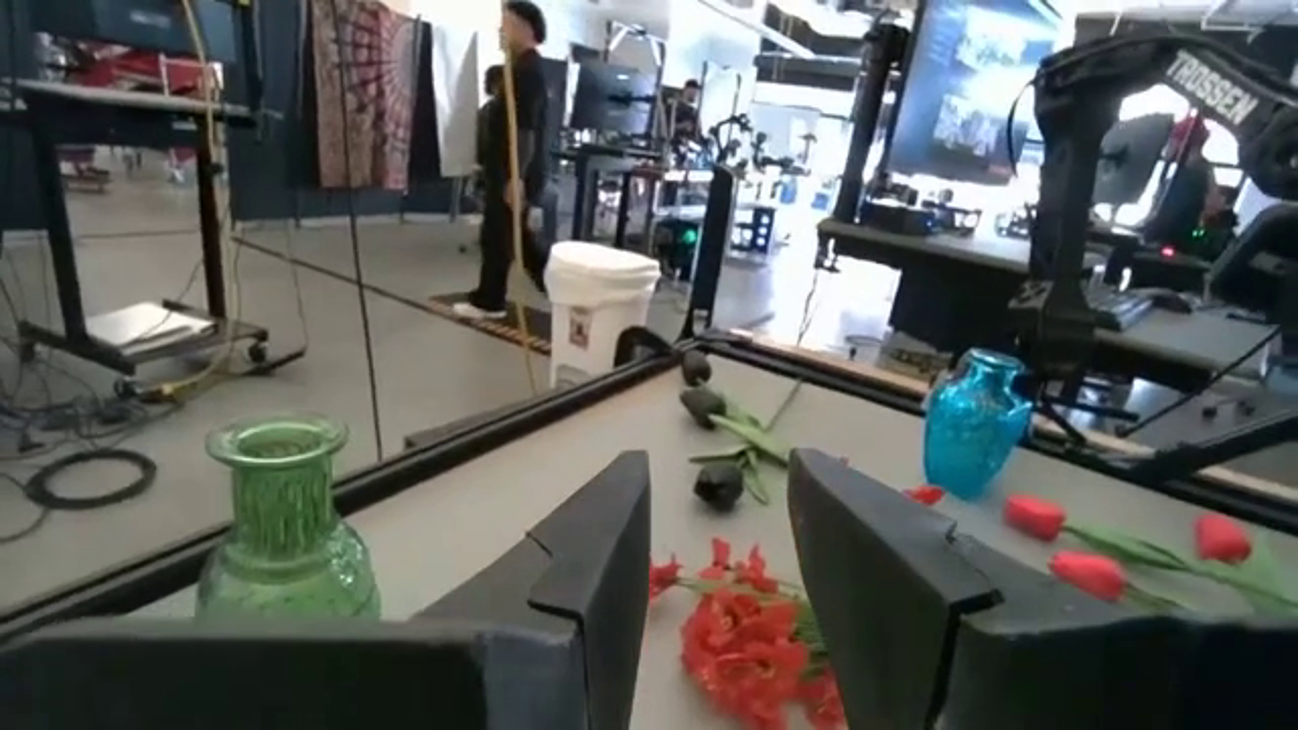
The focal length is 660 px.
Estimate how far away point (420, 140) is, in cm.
516.7
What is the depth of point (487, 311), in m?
3.596
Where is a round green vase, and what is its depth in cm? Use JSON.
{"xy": [291, 568], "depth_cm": 25.6}
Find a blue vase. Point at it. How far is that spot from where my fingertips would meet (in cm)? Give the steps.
Where the fingertips would meet: pixel (715, 486), depth ≈ 11.0 cm
Blue vase: pixel (980, 414), depth ≈ 56.6 cm
Ahead = object depth - fingertip depth = 56.6 - 11.0 = 45.6 cm
Right of the fingertips ≈ 27.2 cm
Down from the fingertips ≈ 1.8 cm
Distance = sqrt(ahead^2 + right^2 + down^2) = sqrt(45.6^2 + 27.2^2 + 1.8^2) = 53.1 cm
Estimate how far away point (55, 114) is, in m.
2.029
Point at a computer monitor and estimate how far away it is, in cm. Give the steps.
Position in the image: (615, 98)
Edge pixels: (576, 93), (652, 108)
Apparent size = sqrt((652 - 576)^2 + (108 - 93)^2) = 77 px
Actual size ≈ 53.5 cm
Distance = focal length * actual size / apparent size = 660 * 53.5 / 77 = 458.6 cm
